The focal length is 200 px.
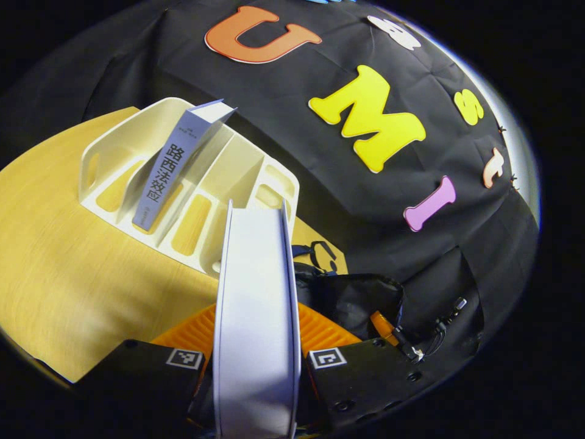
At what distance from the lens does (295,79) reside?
41.6 cm

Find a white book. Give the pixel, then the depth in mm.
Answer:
(255, 305), 89 mm

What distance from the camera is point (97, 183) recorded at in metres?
0.203

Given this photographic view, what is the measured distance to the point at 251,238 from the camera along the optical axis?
12.2 cm

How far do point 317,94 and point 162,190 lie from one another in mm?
512

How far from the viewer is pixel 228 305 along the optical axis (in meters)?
0.086

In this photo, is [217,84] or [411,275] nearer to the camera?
[217,84]

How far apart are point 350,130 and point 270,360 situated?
0.637 metres

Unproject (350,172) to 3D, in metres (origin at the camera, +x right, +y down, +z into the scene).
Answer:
(0.207, -0.181, 0.636)

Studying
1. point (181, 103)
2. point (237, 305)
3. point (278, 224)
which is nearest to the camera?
point (237, 305)

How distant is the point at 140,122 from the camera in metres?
0.220

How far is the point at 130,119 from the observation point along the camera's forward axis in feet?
0.606

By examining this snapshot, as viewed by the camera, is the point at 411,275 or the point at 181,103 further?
the point at 411,275

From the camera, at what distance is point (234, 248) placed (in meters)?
0.114

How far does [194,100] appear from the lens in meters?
0.419

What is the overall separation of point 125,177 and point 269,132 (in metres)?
0.421

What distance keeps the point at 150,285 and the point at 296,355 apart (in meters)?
0.275

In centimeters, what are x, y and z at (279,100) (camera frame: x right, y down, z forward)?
(-2.0, -38.9, 46.2)
